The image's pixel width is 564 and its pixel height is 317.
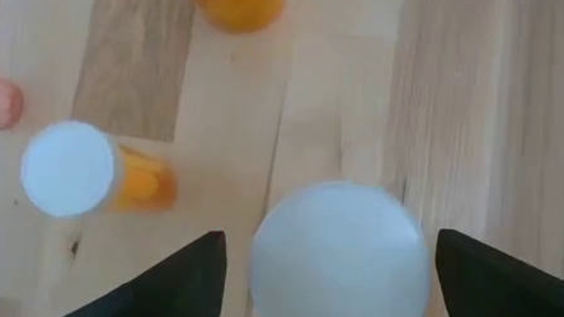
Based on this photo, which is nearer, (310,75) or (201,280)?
(201,280)

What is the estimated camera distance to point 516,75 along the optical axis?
0.173 meters

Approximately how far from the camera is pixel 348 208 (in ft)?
0.334

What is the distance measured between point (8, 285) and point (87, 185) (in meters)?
0.099

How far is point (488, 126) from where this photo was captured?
0.562 ft

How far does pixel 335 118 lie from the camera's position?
0.574 feet

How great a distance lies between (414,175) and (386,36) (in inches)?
2.42

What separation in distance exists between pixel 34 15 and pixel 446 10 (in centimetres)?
18.3

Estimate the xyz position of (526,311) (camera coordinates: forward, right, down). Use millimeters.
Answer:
(66, 40, 25)

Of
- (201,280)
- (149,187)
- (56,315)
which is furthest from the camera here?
(56,315)

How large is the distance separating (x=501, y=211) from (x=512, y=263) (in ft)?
0.328

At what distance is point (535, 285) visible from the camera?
6.8 cm

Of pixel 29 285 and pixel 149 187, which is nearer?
pixel 149 187

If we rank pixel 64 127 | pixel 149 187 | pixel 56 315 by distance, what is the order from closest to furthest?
pixel 64 127 → pixel 149 187 → pixel 56 315

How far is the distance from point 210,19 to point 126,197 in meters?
0.090

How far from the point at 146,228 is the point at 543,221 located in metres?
0.163

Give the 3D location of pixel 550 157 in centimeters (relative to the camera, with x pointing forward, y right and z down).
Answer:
(16.8, 11.1, 0.0)

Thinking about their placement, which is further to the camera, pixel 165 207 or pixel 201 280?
pixel 165 207

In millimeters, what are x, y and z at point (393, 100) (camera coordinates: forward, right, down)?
(175, 47, -24)

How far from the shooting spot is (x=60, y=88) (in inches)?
7.16

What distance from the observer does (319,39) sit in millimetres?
180

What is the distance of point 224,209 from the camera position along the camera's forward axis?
0.171 metres

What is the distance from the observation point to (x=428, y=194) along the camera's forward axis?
16.9cm
